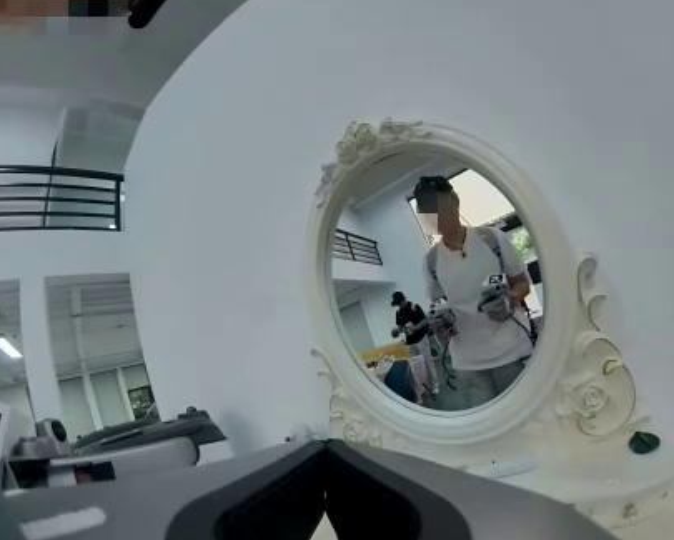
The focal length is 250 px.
<question>Depth to the point at x=235, y=430, please. In cm, please.</question>
<answer>88.3 centimeters</answer>
<question>Depth to the point at x=448, y=214, please. In cm, please.</question>
<answer>49.5 centimeters</answer>
<question>Depth to the point at x=260, y=215, please. In cm, please.</question>
<answer>77.8 centimeters</answer>
<question>Depth to the point at x=290, y=370, please. In cm, please.</question>
<answer>68.5 centimeters</answer>
<question>Depth to the point at x=210, y=182, please. In cm, please.</question>
<answer>99.1 centimeters</answer>
<question>Depth to the point at x=473, y=294, please. In cm, please.</question>
<answer>46.0 centimeters</answer>
